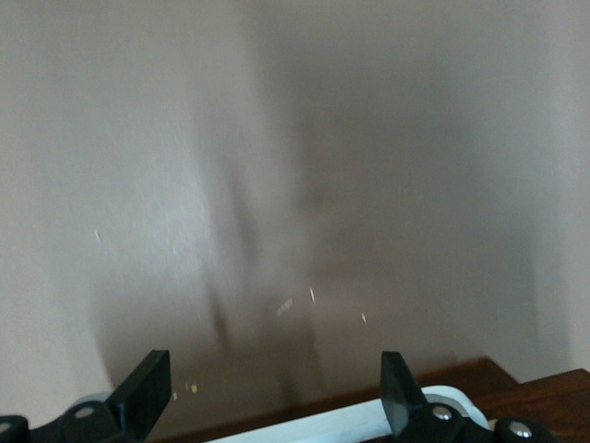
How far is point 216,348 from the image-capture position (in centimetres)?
28.3

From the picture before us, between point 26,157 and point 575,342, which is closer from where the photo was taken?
point 26,157

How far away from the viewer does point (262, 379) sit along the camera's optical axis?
291mm

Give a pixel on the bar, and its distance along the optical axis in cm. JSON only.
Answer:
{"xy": [342, 424], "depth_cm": 20.0}

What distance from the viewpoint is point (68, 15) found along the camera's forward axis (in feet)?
0.77

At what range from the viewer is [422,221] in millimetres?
283

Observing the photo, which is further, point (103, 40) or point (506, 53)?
point (506, 53)

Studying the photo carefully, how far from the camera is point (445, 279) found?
0.29m

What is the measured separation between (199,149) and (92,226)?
0.10 meters

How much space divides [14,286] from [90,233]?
0.225 ft

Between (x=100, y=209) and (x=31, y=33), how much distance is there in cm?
12.2

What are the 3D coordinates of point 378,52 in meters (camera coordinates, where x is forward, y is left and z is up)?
(0.258, -0.058, 0.126)

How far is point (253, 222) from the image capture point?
0.27 metres

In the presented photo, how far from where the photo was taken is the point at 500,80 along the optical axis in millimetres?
270

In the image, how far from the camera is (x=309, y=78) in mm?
256

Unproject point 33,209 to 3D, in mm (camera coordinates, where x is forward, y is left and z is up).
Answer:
(252, 188, 11)

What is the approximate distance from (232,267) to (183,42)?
6.40 inches

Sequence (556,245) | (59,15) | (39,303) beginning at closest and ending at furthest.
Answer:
(59,15) → (39,303) → (556,245)
